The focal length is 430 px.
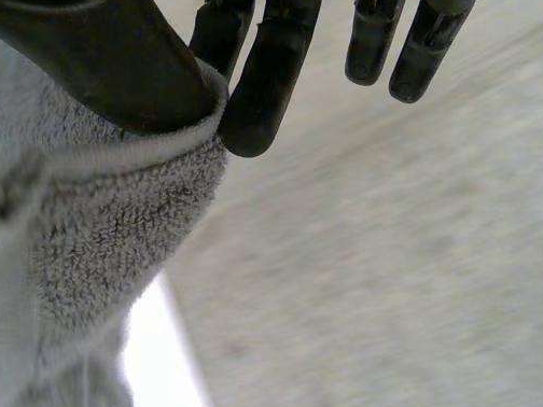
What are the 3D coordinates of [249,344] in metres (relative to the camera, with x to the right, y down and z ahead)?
(-0.033, 0.204, 0.621)

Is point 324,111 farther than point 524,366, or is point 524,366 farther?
point 324,111

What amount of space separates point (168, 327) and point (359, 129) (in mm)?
412

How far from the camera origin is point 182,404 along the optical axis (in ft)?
1.822

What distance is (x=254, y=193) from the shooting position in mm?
675

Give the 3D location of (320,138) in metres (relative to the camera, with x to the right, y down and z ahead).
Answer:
(0.076, -0.102, 0.671)

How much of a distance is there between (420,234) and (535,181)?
162mm

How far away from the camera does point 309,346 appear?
60.0cm

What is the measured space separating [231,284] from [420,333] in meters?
0.271

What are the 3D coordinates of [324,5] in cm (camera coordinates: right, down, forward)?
(9.1, -34.0, 72.7)

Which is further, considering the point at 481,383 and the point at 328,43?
the point at 328,43

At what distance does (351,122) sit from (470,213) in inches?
8.40

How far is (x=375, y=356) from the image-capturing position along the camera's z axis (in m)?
0.577

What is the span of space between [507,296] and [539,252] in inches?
2.71

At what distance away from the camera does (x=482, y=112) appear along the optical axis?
0.620 meters

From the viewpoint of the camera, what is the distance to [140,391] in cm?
48.8

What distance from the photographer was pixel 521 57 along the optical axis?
2.048ft

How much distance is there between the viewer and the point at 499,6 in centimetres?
65.0

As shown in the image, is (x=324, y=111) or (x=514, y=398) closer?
(x=514, y=398)

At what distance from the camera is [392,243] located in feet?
1.988

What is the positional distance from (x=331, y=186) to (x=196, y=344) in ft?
1.024
